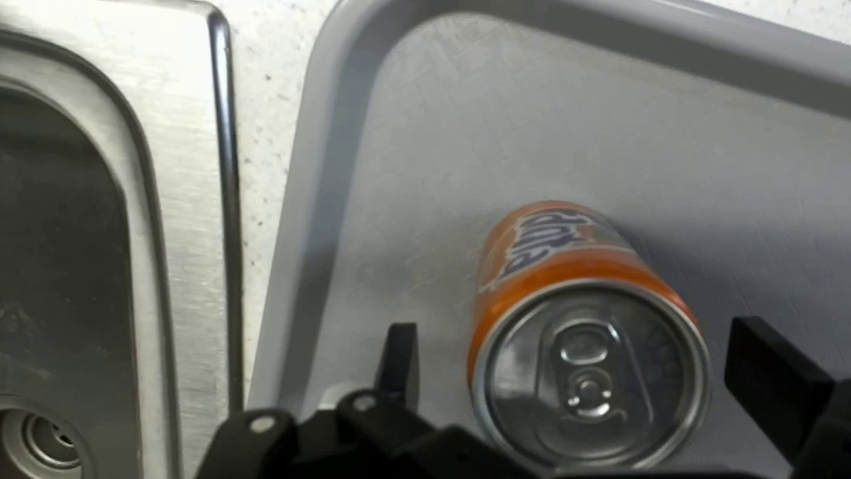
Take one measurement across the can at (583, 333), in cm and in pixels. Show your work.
Real size ≈ 5.5 cm
Edge pixels: (473, 333), (699, 333)
Apparent size = 699 - 473 = 226 px
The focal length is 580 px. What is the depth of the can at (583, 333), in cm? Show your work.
Depth = focal length * real size / apparent size = 580 * 5.5 / 226 = 14.1 cm
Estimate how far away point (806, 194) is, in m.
0.216
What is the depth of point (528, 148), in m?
0.214
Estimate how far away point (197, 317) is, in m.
0.237
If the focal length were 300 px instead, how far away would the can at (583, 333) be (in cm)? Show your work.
Depth = focal length * real size / apparent size = 300 * 5.5 / 226 = 7.3 cm
